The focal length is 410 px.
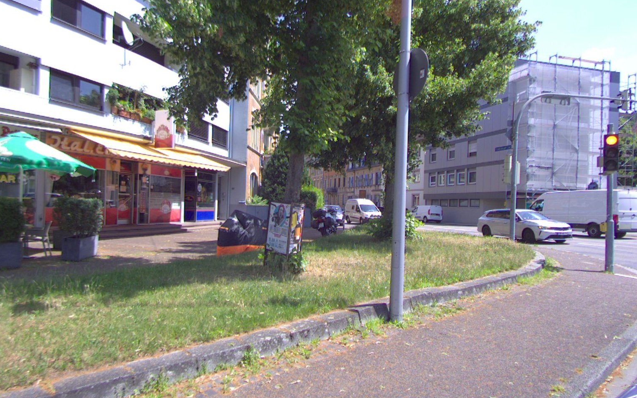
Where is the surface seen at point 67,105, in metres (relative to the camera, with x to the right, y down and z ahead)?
(-8.68, -3.12, 13.71)

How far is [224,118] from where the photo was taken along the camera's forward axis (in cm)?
2389

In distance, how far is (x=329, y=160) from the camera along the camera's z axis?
12.8 metres

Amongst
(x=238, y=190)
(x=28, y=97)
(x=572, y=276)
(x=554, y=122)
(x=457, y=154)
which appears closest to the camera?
(x=572, y=276)

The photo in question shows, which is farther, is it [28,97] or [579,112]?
[579,112]

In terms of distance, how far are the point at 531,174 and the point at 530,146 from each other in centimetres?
414

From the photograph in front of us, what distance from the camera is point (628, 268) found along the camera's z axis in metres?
10.7

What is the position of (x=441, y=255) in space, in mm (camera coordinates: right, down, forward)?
(2627, 1180, 9197)

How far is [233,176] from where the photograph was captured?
975 inches

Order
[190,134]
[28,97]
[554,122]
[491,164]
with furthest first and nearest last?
[491,164] → [554,122] → [190,134] → [28,97]

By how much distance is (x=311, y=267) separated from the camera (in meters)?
7.33

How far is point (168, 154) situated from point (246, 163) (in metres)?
9.21

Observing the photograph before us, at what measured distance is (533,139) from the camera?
3987cm

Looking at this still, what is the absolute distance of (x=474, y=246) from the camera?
11.2m

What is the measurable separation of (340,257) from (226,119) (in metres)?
17.6

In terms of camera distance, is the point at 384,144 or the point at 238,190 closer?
the point at 384,144

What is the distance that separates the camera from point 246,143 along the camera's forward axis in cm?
2471

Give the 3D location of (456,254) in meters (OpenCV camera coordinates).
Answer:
(2.98, 1.16, 9.30)

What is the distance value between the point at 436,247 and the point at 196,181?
13817 millimetres

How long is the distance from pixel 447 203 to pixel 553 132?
13.5 metres

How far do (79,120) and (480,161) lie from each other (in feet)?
123

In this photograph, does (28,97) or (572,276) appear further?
(28,97)

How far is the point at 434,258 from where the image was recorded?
8.82 metres
